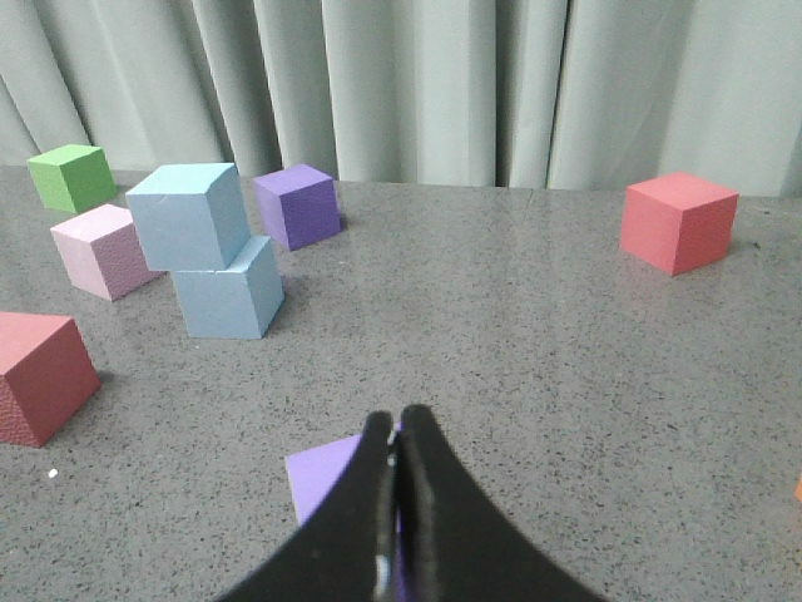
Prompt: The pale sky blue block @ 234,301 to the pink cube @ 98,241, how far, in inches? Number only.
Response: 5.9

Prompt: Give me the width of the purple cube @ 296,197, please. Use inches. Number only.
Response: 3.0

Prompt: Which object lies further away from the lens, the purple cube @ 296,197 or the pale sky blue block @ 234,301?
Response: purple cube

